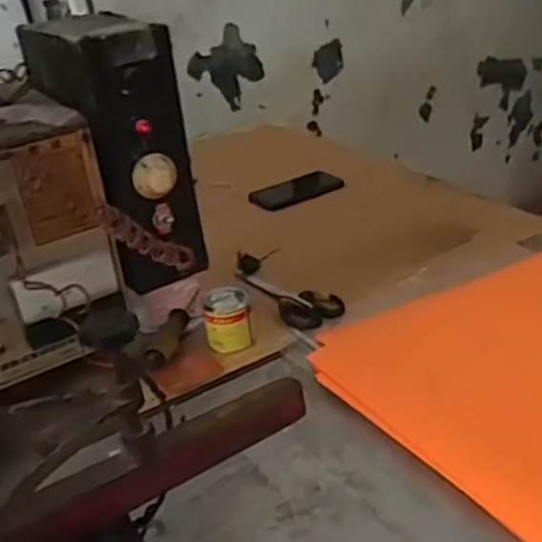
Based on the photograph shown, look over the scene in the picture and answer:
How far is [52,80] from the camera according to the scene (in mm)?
717

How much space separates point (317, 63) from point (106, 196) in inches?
62.44

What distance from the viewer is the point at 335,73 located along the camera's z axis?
2.164 m

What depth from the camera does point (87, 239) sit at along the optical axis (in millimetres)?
669

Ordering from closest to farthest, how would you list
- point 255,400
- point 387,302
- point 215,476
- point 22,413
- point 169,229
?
1. point 22,413
2. point 255,400
3. point 215,476
4. point 169,229
5. point 387,302

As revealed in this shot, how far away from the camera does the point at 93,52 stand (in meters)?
0.622

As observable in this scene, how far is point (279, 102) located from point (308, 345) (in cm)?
140.2

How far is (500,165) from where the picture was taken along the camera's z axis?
272.4cm

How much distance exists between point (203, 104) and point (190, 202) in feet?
4.324

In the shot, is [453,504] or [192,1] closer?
[453,504]

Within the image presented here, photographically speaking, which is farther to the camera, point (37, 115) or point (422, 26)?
point (422, 26)

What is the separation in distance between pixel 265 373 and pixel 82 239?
0.849ft

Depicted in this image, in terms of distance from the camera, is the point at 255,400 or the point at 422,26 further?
the point at 422,26

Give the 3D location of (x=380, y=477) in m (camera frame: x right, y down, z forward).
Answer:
(0.098, 0.185, 0.615)

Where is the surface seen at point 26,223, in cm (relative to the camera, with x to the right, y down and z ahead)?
(-21.9, -4.2, 63.3)

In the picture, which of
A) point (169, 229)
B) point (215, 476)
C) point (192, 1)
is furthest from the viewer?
point (192, 1)

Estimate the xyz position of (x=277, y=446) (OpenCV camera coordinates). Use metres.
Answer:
(0.006, 0.169, 0.668)

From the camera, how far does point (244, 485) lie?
0.627m

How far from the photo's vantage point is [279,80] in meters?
2.052

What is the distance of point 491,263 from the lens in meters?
0.957

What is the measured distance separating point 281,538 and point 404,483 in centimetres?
12.1

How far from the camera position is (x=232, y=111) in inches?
79.34

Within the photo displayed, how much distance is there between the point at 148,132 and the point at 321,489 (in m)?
0.368
